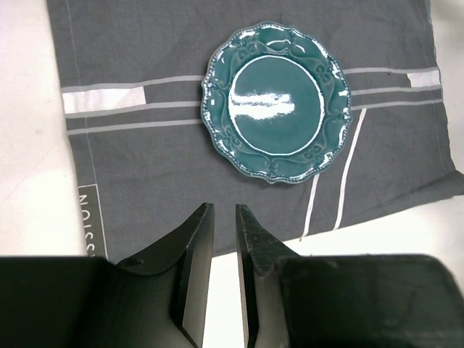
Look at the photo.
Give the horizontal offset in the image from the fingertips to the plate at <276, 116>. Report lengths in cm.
right by 6.2 cm

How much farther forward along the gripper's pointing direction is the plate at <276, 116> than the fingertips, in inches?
8.5 in

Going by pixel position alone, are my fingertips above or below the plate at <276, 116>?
below

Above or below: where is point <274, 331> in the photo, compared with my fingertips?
below

